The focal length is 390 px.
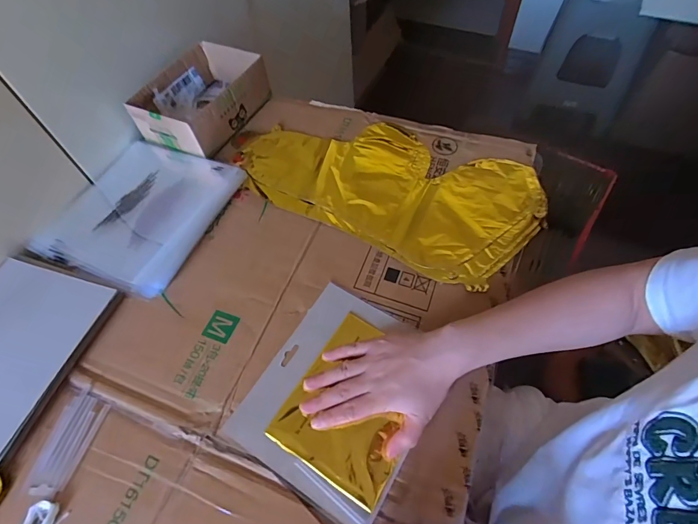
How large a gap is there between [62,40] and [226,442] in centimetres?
58.6

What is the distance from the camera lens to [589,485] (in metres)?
0.32

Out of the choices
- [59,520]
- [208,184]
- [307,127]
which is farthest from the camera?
[307,127]

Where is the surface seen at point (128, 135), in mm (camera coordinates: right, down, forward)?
(-355, -203, 631)

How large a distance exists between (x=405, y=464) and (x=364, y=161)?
40.1 cm

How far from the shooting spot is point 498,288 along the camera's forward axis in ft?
1.53

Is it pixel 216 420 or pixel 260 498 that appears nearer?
pixel 260 498

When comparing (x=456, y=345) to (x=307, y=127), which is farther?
(x=307, y=127)

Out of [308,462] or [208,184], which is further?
[208,184]

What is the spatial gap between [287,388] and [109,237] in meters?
0.32

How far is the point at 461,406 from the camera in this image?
398 mm

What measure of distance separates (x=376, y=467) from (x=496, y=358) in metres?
0.16

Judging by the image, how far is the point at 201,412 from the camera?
400mm

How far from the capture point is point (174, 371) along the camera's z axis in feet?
1.40

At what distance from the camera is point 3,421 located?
40.0cm

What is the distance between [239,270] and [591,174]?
2.825 feet

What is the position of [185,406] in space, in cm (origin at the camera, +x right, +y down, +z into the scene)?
(-16.9, 14.9, 40.5)

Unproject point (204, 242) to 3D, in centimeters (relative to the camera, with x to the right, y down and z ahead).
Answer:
(-19.2, -2.6, 52.3)

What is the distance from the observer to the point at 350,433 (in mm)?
385

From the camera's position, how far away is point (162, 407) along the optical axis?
0.41 metres

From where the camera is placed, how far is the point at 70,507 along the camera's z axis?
1.187ft

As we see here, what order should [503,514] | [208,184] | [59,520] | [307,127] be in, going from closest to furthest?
[59,520] → [503,514] → [208,184] → [307,127]

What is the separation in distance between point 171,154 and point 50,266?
0.23 metres
